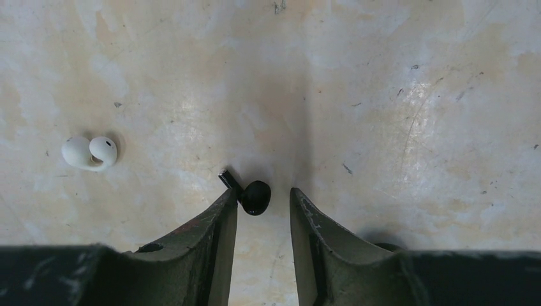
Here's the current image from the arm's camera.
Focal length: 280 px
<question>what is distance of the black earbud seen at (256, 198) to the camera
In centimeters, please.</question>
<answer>Approx. 14.8 centimeters</answer>
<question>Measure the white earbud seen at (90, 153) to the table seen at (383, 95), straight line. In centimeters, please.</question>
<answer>Approx. 16.0 centimeters</answer>
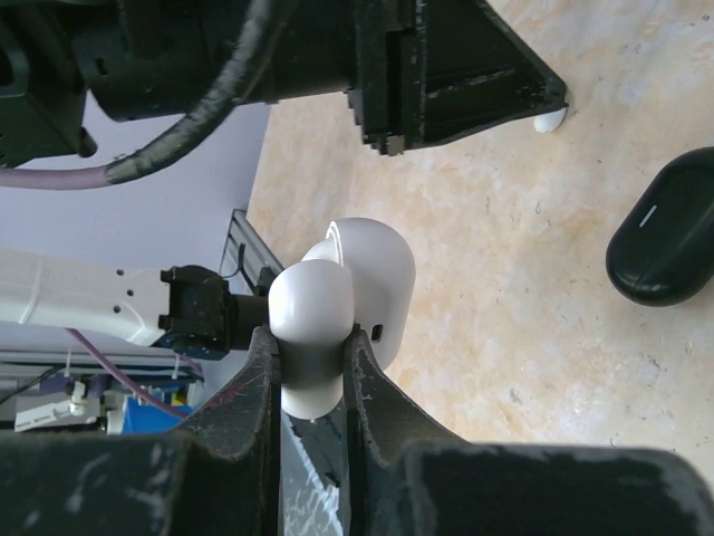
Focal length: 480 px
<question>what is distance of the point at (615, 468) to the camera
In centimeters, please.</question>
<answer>Approx. 3.4 centimeters</answer>
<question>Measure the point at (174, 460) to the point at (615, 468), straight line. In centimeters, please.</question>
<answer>Approx. 3.0 centimeters</answer>
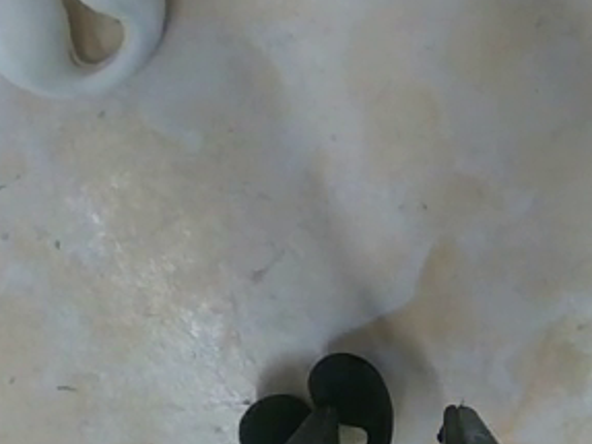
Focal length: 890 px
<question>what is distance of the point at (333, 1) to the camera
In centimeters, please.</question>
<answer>Approx. 13.8 centimeters</answer>
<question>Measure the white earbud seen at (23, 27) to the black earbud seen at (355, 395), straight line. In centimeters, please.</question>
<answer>Approx. 7.8 centimeters</answer>
